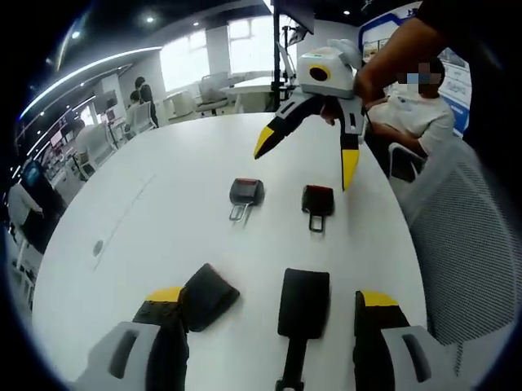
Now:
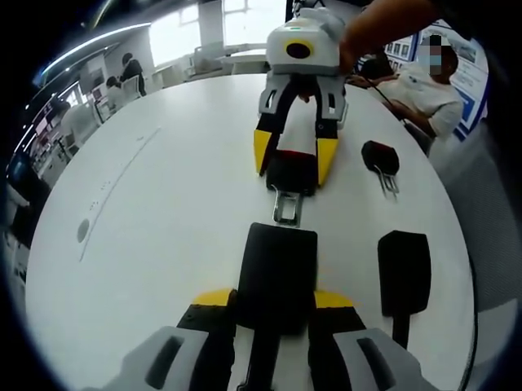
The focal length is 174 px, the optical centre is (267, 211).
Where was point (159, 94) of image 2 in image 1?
[163, 130]
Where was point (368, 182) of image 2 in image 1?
[299, 221]
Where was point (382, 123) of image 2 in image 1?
hidden
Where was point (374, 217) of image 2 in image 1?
[292, 253]
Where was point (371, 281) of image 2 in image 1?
[272, 302]
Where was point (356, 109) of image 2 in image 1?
[324, 145]
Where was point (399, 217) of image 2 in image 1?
[321, 253]
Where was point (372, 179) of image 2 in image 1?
[304, 218]
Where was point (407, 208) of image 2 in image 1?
[336, 243]
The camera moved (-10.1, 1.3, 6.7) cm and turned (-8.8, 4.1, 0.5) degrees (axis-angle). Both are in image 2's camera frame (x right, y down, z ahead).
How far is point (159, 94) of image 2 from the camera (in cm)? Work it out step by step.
Match in image 1: (163, 130)
Lens distortion: too large to triangulate
Depth by eye: about 52.1 cm
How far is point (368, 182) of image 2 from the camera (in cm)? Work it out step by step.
Match in image 1: (299, 221)
Lens distortion: too large to triangulate
Depth by eye: about 19.6 cm
